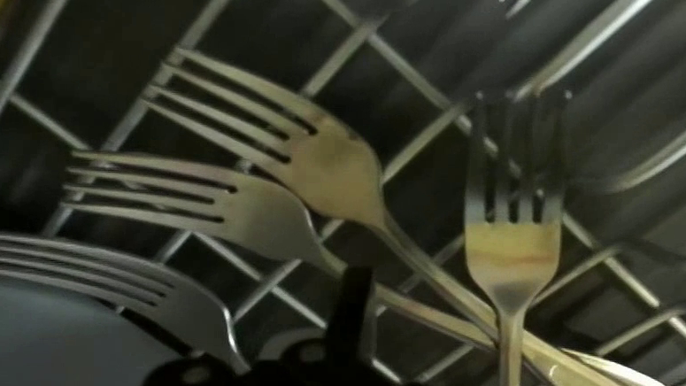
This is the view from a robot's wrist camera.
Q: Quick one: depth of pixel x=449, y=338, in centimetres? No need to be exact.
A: about 22cm
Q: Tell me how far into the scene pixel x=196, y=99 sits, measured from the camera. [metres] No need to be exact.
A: about 0.19m
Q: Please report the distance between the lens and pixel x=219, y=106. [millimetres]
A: about 189mm
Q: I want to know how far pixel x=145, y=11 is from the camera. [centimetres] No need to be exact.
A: about 19cm
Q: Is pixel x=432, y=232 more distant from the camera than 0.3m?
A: no
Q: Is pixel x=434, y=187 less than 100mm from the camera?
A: no
